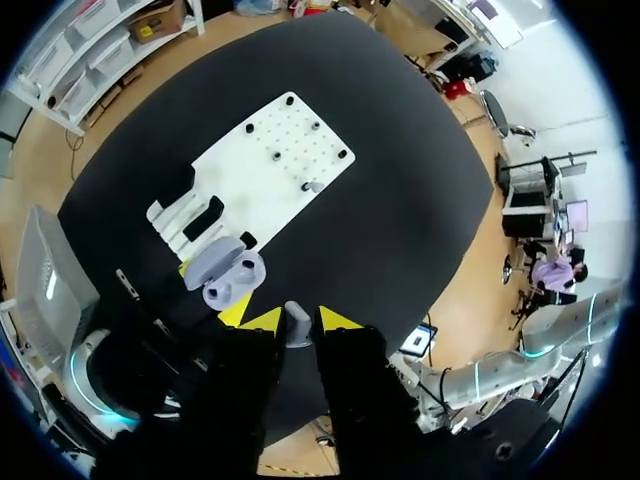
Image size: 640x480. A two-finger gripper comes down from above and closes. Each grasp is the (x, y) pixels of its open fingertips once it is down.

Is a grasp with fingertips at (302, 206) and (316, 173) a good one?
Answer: Yes

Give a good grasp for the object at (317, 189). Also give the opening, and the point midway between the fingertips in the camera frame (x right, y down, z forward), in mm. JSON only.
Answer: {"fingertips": [[305, 201], [313, 178]], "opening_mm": 36, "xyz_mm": [3, -61, 290]}

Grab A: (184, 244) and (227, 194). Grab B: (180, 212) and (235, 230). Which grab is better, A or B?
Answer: A

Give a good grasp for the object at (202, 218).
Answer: [[183, 240], [229, 199]]

